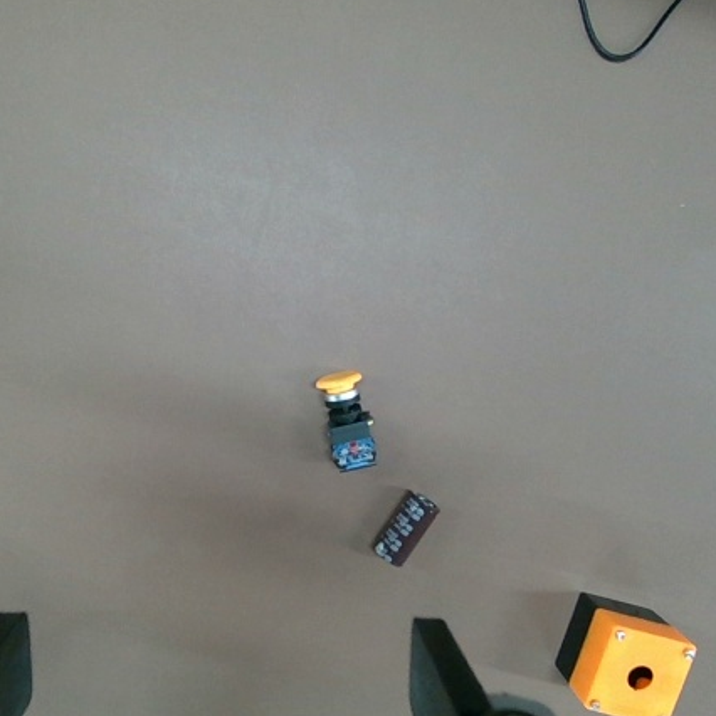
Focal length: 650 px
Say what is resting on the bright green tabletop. The surface is grey-brown, not bright green.
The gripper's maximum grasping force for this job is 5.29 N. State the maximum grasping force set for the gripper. 5.29 N
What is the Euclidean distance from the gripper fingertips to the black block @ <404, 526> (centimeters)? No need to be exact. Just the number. 42
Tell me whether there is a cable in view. Yes, part of a dark cable is visible at the top right.
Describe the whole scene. A plain grey-brown surface holds a push button with a yellow-orange cap, a dark cylindrical component with pale markings, and an orange and black box with a round hole. A dark cable loops in at the top right, and the dark gripper fingers show along the bottom edge.
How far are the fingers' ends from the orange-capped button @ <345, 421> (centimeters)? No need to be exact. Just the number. 39
